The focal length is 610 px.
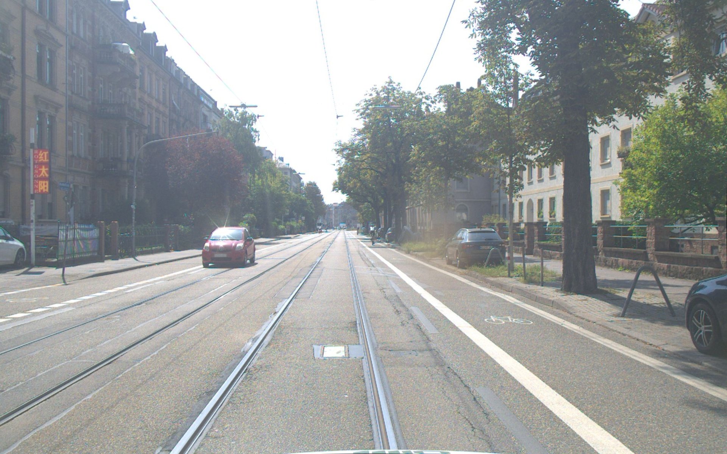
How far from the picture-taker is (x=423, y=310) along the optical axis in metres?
11.3

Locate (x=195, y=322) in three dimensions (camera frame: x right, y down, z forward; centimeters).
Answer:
(-279, 150, 978)

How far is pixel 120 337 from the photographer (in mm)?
8278

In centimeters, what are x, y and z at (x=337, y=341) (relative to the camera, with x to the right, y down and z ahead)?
(-42, 151, 821)

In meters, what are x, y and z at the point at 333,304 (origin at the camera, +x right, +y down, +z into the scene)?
(-0.72, 1.53, 12.07)

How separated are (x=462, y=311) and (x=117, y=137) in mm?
39794

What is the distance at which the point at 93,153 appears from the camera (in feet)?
134

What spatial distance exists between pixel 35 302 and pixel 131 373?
759cm

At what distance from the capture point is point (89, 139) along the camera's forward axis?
40.3 meters

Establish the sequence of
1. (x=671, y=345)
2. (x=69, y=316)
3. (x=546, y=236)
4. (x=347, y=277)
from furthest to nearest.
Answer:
(x=546, y=236) > (x=347, y=277) > (x=69, y=316) > (x=671, y=345)

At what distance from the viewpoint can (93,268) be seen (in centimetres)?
2320

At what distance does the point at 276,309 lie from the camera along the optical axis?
11471 millimetres

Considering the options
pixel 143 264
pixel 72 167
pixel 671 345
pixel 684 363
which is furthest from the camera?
pixel 72 167

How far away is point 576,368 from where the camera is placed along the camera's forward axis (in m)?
6.67

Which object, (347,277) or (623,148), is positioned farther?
(623,148)

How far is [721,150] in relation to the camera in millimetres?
20828

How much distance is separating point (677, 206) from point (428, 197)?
18992 mm

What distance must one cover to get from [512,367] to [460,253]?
56.7ft

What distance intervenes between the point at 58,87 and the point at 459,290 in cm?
3019

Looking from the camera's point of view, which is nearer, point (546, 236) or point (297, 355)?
point (297, 355)

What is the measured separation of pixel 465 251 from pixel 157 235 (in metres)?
20.0

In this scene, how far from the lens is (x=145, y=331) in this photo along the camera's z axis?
894 cm

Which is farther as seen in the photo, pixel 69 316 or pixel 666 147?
pixel 666 147
